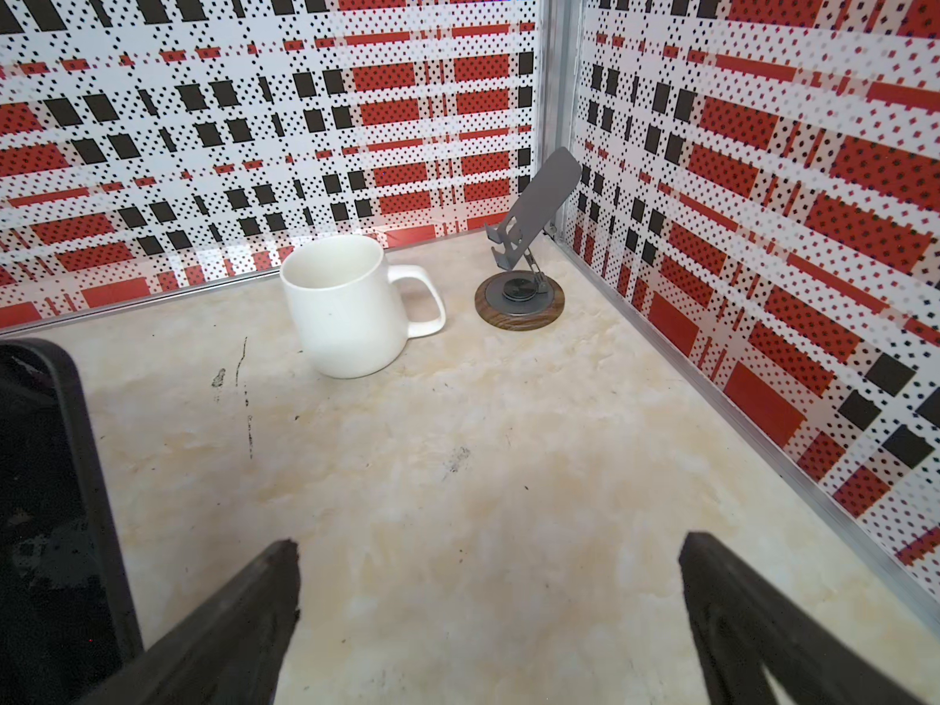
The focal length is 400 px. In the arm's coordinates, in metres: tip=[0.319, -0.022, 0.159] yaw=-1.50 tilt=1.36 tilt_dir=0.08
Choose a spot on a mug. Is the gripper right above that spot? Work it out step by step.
Mug: at (355, 326)
Where the gripper would land: below the image
Offset right in the image ≈ -0.107 m
Offset up in the image ≈ 0.209 m
Image right, in the arm's axes = (cos(yaw), sin(yaw)) = (cos(-1.50), sin(-1.50)) = (0.071, -0.997)
Image up, in the arm's axes = (-sin(yaw), cos(yaw)) = (0.997, 0.071)
Move = offset right × image right + offset up × image up = -0.107 × (0.071, -0.997) + 0.209 × (0.997, 0.071) = (0.201, 0.122) m
Goal = tip + move = (0.319, -0.022) + (0.201, 0.122) = (0.520, 0.100) m
Length of the move = √(0.201² + 0.122²) = 0.235 m
Lined up (within 0.02 m)? 0.235 ≥ 0.02, so no
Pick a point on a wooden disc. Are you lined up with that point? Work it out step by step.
Wooden disc: at (500, 319)
Where the gripper would land: below the image
Offset right in the image ≈ 0.007 m
Offset up in the image ≈ 0.273 m
Image right, in the arm's axes = (cos(yaw), sin(yaw)) = (cos(-1.50), sin(-1.50)) = (0.071, -0.997)
Image up, in the arm's axes = (-sin(yaw), cos(yaw)) = (0.997, 0.071)
Move = offset right × image right + offset up × image up = 0.007 × (0.071, -0.997) + 0.273 × (0.997, 0.071) = (0.273, 0.012) m
Goal = tip + move = (0.319, -0.022) + (0.273, 0.012) = (0.592, -0.010) m
Length of the move = √(0.273² + 0.012²) = 0.273 m
Lined up (within 0.02 m)? 0.273 ≥ 0.02, so no
